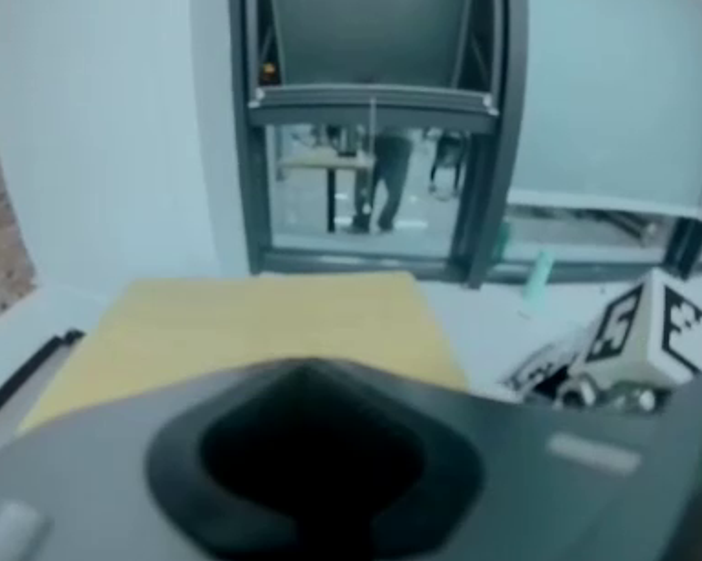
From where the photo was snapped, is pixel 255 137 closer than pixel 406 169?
Yes

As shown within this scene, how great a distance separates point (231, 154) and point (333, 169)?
505 millimetres

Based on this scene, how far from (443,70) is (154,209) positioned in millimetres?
1179

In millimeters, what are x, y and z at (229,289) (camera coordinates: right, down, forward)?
(-237, 24, 513)

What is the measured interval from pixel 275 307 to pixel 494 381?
1024 millimetres

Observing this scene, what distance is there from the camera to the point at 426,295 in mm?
1146

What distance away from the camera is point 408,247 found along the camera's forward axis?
1.326 metres

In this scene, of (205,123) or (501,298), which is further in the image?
(501,298)

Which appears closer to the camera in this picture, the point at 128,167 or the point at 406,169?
the point at 128,167

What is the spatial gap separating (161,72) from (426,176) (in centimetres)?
106.3

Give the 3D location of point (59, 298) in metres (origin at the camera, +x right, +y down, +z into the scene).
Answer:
(-1.422, 0.175, 0.942)

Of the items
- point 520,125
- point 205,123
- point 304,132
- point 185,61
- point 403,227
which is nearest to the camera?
point 185,61

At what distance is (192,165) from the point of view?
2.000ft

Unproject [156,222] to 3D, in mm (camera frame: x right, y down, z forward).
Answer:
(-596, -161, 703)

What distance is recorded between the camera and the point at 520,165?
36.96 inches

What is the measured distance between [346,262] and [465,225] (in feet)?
1.749

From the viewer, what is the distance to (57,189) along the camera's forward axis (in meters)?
0.626

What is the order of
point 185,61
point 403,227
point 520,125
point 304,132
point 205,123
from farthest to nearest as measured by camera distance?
point 403,227 → point 304,132 → point 520,125 → point 205,123 → point 185,61

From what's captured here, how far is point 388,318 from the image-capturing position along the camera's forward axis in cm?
47.1

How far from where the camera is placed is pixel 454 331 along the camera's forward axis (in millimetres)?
1022

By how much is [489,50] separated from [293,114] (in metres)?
0.713

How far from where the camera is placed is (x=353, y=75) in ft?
2.967

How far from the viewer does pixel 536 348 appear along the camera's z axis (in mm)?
1028
